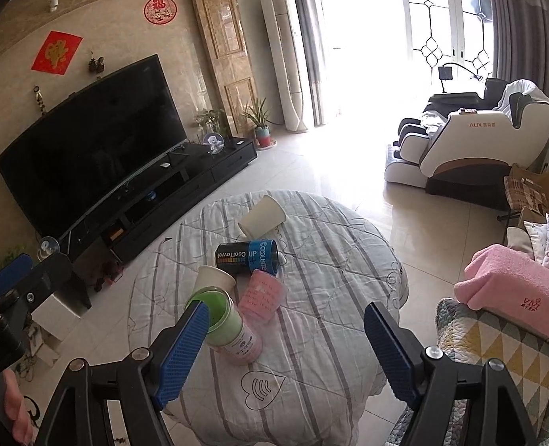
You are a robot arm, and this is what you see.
What's the z-distance of the spot at pixel 118,293 from the camera?
=> roughly 1.42 m
How far is the spot at pixel 483,345 to the spot at pixel 282,178?
=> roughly 1.82 m
Is the spot at pixel 469,224 further away from the camera than the spot at pixel 336,72?
=> no
Quick one: depth of the spot at pixel 483,345?
=> roughly 0.47 m
Is the spot at pixel 416,286 or the spot at pixel 282,178 the nearer one?
=> the spot at pixel 416,286
camera to the spot at pixel 444,97 distance pls
=> roughly 1.41 m
Between the spot at pixel 444,97 and the spot at pixel 416,286, what's the distance?
=> roughly 1.53 m
Can you estimate how far the spot at pixel 469,224 is from the spot at pixel 336,72?
=> roughly 2.43 m
